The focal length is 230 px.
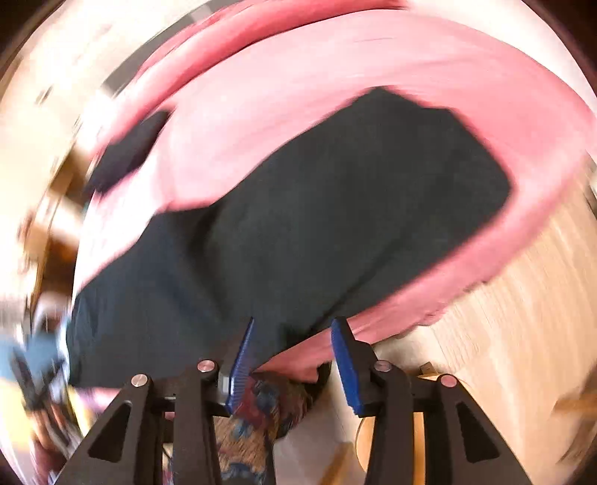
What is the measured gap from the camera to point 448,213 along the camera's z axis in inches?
5.13

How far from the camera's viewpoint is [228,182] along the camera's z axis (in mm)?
229

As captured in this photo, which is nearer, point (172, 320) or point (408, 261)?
point (408, 261)

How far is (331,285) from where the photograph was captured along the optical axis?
0.15 metres

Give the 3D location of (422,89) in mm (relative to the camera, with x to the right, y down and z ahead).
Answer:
(152, -202, 185)

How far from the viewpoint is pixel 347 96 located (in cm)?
21.7

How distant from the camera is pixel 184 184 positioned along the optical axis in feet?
0.86

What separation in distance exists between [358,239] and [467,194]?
0.09 m

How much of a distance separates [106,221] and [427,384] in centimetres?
53.7

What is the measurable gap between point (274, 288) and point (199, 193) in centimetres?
15.5

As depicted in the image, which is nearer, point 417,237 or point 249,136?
point 417,237

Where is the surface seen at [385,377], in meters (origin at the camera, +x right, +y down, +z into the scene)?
(0.031, 0.041, 0.067)

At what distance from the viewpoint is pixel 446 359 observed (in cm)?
44.7

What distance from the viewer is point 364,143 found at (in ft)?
0.53

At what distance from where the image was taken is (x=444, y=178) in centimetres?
13.5

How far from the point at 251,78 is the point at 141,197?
29.2 cm

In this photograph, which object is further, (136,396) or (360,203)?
(360,203)
